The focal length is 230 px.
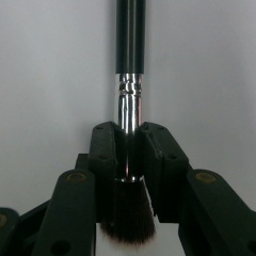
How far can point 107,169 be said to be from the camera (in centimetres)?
6.9

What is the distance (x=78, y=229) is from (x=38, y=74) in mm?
68

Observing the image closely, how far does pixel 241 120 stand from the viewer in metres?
0.11

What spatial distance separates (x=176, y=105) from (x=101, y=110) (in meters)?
0.03

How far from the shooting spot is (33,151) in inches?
3.85

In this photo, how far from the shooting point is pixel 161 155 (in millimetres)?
71

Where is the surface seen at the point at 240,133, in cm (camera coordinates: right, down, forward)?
(5.1, 0.3, 11.1)

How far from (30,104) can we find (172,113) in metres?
0.06

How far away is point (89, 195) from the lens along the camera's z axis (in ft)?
0.20

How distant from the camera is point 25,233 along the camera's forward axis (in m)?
0.06

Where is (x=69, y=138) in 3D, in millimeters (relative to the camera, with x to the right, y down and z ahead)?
(-25, 4, 99)

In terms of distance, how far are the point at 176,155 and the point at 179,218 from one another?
21mm

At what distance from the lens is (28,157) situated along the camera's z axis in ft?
0.32

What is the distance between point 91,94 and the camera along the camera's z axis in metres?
0.10

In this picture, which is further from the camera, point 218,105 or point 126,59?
point 218,105

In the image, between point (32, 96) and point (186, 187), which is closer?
point (186, 187)
